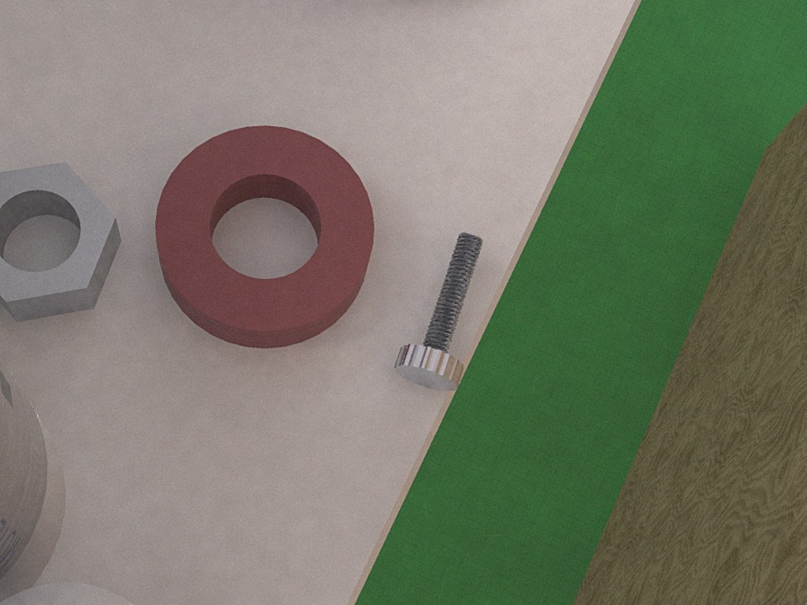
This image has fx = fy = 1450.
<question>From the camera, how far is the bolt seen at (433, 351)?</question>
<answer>41 centimeters</answer>
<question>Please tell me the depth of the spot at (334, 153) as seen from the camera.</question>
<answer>42 centimeters</answer>
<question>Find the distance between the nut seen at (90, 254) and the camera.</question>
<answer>41 centimeters</answer>
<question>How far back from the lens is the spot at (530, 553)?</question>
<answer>106 centimeters</answer>
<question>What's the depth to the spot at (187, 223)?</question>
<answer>41 centimeters</answer>
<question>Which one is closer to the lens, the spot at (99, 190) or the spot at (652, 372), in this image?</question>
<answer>The spot at (99, 190)</answer>
